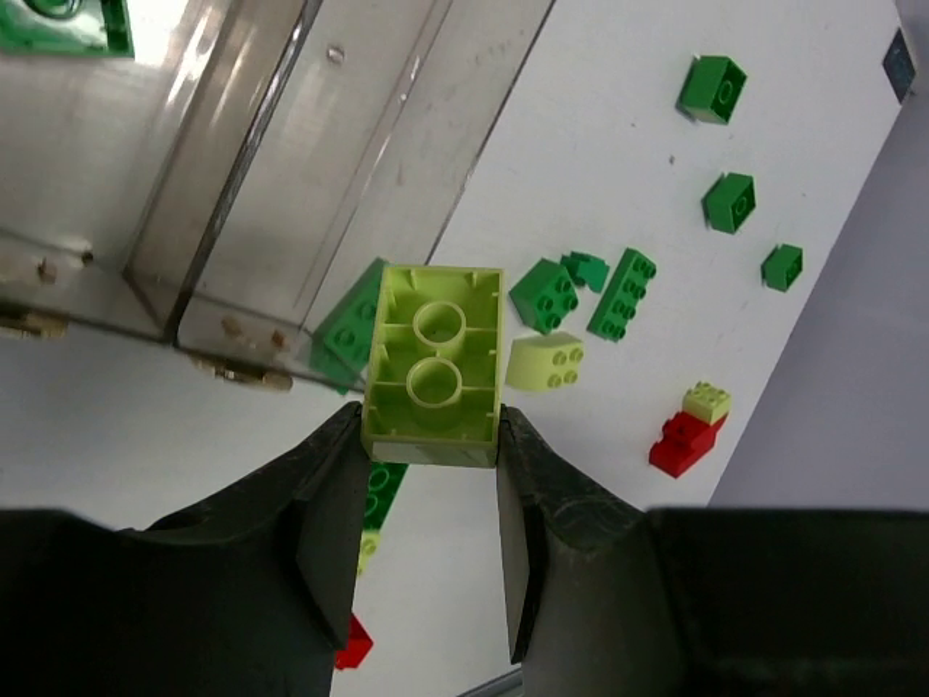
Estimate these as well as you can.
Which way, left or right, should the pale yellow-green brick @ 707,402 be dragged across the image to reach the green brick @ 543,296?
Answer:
left
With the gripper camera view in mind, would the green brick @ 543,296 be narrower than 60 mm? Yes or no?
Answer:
yes
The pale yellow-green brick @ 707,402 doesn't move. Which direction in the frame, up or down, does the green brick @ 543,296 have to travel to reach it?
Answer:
down
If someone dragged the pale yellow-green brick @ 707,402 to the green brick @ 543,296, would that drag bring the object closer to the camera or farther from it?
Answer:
closer
